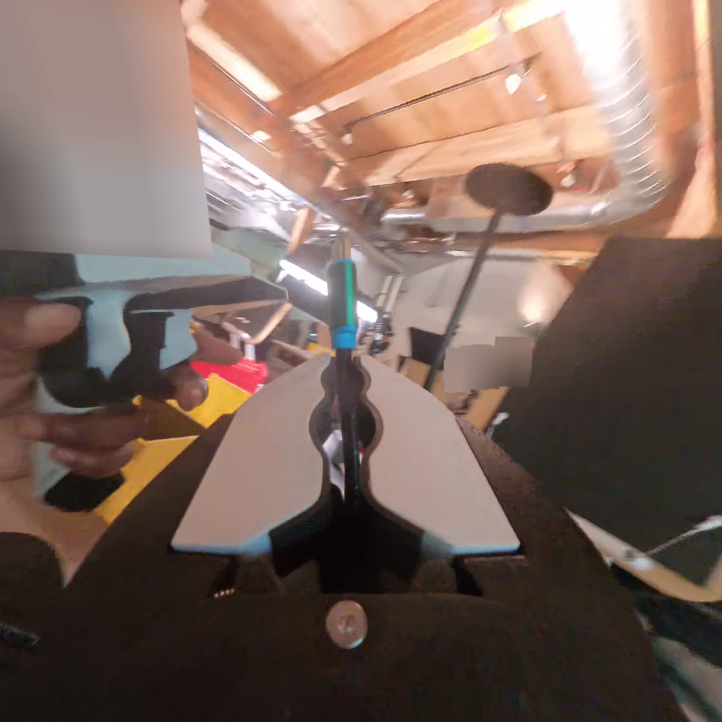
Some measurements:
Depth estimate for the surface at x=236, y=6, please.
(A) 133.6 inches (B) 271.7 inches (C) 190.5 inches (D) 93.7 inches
(A)
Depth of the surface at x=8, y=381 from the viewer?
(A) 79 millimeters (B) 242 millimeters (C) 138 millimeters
(C)
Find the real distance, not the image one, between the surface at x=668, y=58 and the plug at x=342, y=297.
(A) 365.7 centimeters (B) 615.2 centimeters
(A)
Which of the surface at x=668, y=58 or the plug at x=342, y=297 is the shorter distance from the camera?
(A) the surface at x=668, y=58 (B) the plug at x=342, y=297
(B)
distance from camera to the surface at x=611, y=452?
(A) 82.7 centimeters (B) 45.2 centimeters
(B)
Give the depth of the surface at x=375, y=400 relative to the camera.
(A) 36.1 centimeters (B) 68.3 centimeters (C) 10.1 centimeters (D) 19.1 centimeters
(C)
